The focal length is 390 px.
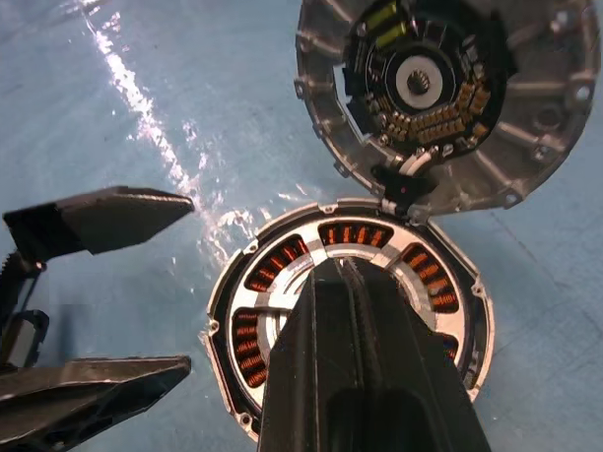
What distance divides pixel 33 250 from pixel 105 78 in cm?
22.0

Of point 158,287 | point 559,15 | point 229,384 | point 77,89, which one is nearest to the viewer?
point 559,15

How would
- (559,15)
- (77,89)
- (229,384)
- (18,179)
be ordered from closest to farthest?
(559,15) → (229,384) → (18,179) → (77,89)

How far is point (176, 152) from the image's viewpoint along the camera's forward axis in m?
0.248

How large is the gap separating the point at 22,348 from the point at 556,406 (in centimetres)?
19.2

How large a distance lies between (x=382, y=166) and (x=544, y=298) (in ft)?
0.272

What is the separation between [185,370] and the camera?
10.7cm

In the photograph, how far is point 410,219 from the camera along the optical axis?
0.144 m

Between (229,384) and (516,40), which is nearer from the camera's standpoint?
(516,40)

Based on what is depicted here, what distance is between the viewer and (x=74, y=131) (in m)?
0.285

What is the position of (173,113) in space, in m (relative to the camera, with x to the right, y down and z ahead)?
(-0.091, -0.080, 0.274)

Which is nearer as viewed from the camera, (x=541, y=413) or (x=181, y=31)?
(x=541, y=413)

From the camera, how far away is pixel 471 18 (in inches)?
3.78

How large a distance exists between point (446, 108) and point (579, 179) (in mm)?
108

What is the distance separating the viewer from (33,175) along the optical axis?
26.2 centimetres

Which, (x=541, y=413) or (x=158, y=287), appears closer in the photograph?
(x=541, y=413)

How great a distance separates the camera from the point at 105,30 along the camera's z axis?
38.5cm

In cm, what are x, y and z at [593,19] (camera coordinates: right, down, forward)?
(6.2, -4.4, 8.2)

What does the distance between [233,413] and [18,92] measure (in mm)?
370

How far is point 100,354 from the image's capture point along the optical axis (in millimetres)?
172

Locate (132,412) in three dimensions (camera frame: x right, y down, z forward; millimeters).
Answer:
(-46, 51, 105)

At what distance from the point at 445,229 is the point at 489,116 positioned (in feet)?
0.256

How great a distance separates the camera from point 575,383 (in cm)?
13.3
